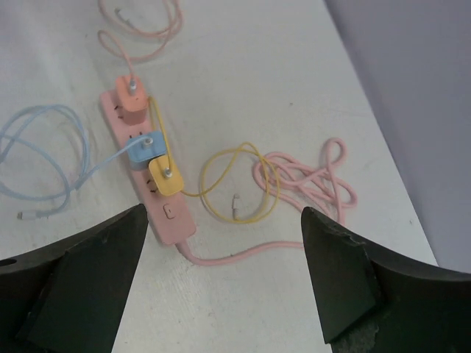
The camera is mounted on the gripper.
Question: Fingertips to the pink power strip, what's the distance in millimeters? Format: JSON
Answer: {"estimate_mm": 210}

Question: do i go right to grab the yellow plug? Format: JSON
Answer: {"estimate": false}

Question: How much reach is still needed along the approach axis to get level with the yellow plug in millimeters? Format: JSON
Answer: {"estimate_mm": 116}

